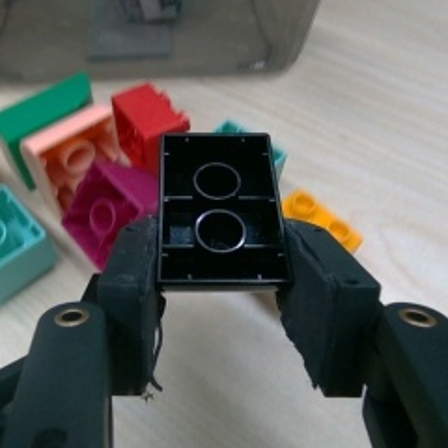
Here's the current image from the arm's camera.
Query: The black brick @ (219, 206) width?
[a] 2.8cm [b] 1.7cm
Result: a
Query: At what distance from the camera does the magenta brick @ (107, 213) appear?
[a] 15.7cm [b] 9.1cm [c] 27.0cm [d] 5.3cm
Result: a
